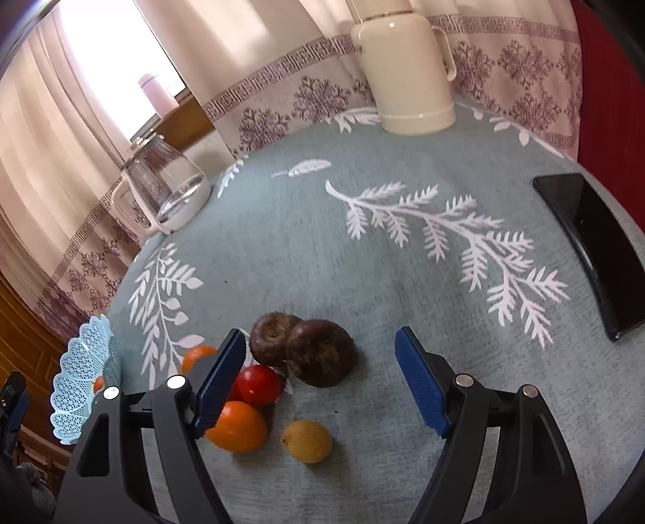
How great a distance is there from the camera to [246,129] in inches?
19.89

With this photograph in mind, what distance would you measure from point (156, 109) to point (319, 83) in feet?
1.480

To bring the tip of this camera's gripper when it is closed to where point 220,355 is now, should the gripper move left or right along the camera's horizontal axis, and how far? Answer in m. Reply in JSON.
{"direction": "left", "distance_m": 0.041}

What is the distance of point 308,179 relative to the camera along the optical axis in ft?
1.040

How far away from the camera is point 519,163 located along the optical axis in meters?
0.184

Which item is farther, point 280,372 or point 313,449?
point 280,372

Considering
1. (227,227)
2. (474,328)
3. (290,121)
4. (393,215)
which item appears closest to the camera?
(474,328)

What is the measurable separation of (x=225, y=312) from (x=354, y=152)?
10.45 inches

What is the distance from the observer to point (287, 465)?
0.382ft

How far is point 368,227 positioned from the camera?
21.7cm

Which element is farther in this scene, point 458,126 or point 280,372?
point 458,126

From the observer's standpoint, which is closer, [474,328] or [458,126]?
[474,328]

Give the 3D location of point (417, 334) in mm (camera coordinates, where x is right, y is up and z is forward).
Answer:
(60, -43, 143)

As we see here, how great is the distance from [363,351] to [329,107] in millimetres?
540

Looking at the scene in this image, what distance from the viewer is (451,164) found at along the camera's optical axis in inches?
8.93

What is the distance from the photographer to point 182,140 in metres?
0.541

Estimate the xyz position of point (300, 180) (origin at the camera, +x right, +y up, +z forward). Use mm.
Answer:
(-27, 116, 325)

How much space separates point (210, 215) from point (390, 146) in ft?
1.018

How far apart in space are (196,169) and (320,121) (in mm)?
285

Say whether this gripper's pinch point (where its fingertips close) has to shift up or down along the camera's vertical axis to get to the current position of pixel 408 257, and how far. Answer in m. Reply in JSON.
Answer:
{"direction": "up", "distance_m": 0.043}

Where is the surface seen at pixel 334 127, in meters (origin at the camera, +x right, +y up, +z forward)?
(0.027, 0.261, 0.417)

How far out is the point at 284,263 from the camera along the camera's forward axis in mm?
236

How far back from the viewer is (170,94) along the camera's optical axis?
46.5cm

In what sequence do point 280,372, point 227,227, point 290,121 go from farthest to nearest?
point 290,121 > point 227,227 > point 280,372

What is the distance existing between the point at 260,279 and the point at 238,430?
0.145 metres

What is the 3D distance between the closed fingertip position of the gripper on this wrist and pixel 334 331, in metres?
0.018

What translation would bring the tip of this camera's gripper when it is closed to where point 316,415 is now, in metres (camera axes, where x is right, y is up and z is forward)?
(-0.004, -0.057, 0.006)
